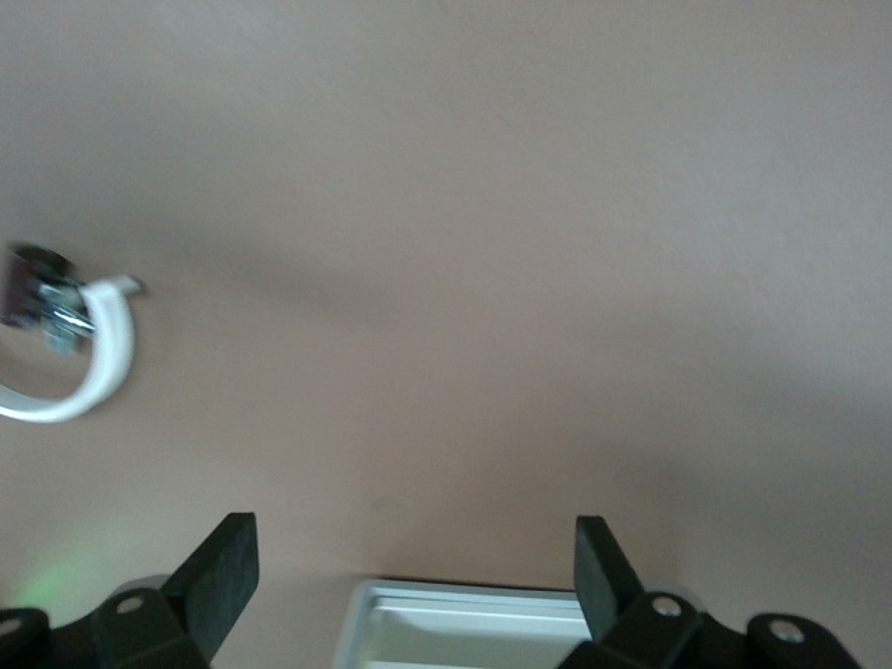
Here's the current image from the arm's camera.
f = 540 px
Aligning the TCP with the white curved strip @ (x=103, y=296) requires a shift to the left.
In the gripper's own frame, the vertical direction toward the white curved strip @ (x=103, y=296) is up.
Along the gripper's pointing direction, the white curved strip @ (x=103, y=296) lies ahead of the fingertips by 0.244 m.
